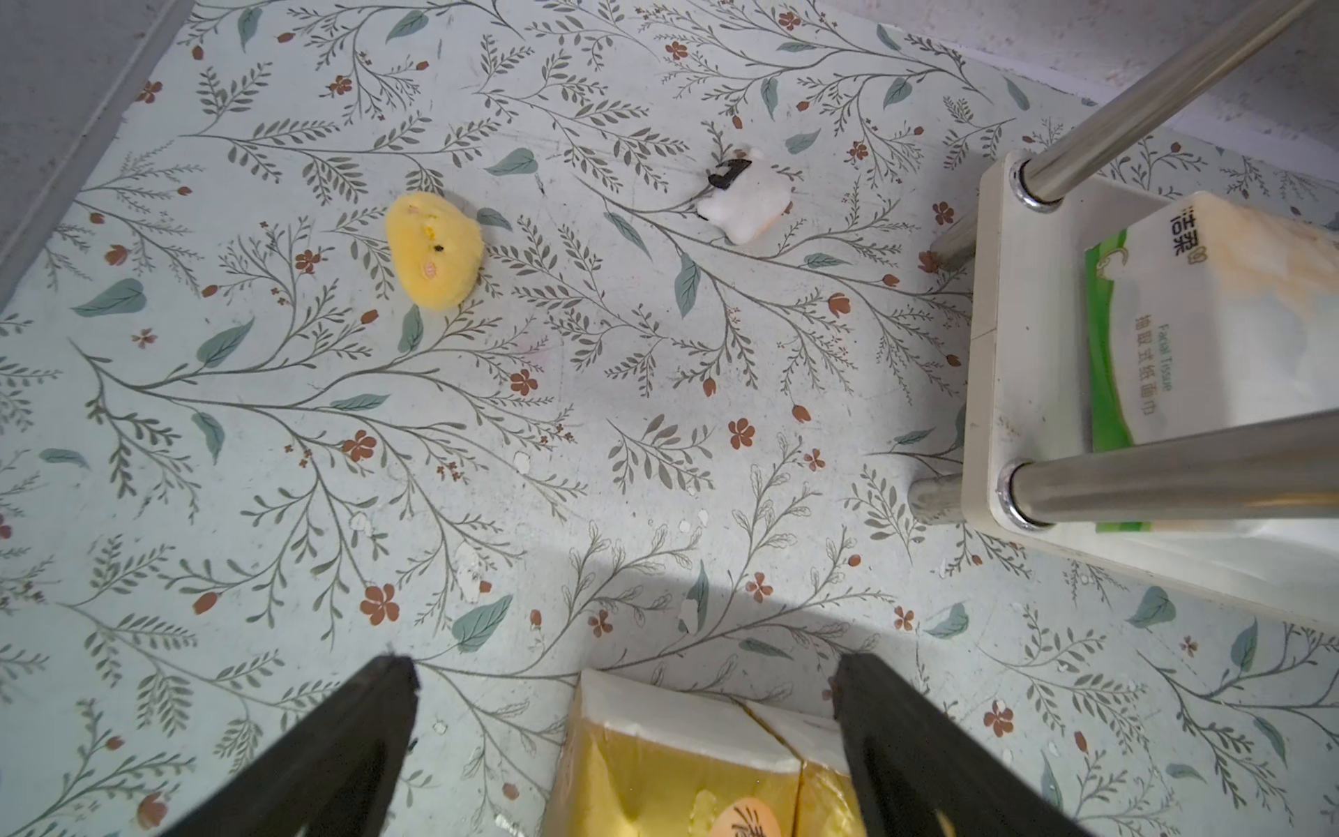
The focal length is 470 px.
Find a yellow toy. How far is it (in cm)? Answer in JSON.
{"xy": [434, 239], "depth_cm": 24.4}
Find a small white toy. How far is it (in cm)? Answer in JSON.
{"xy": [746, 201], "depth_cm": 27.4}
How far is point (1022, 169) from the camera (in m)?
0.245
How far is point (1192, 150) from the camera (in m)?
0.351
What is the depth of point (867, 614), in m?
0.253
